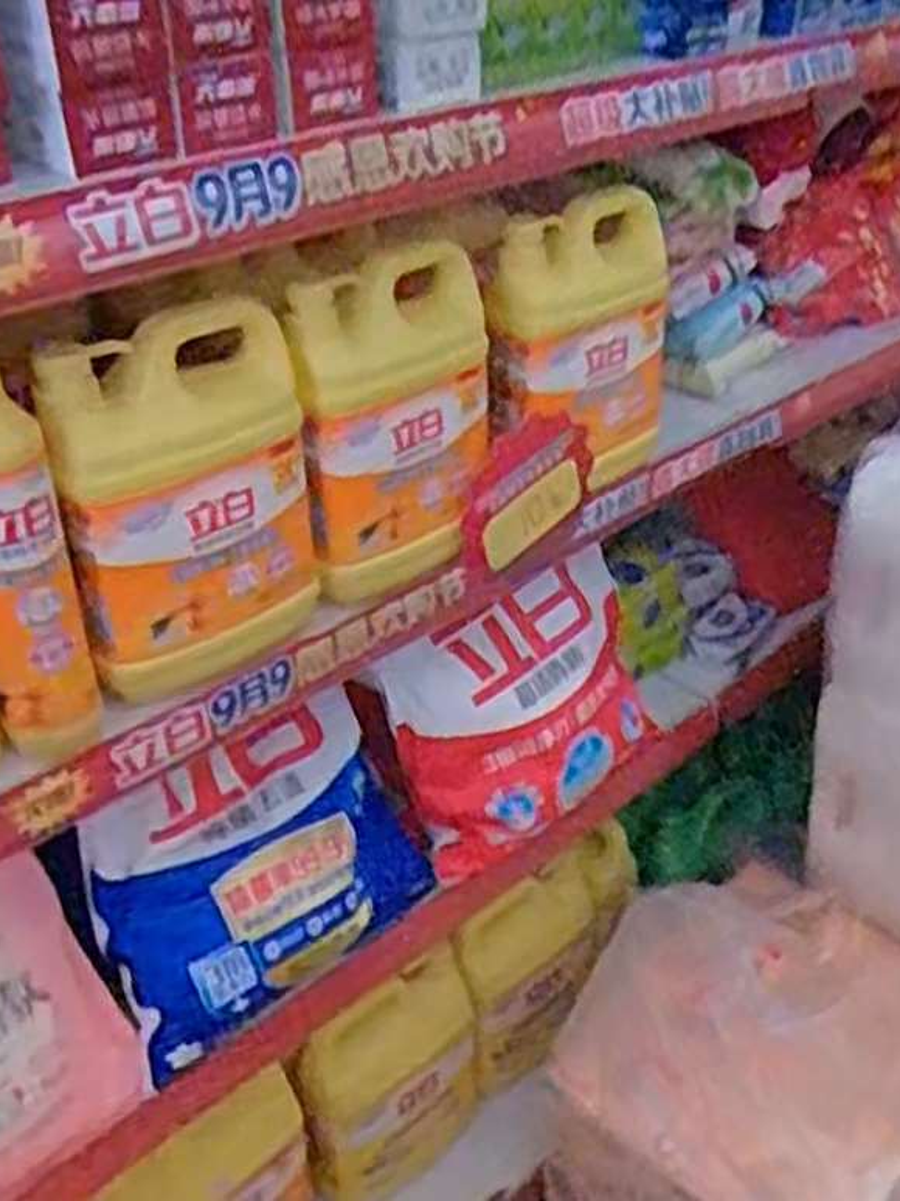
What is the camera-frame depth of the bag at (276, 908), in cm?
93.5
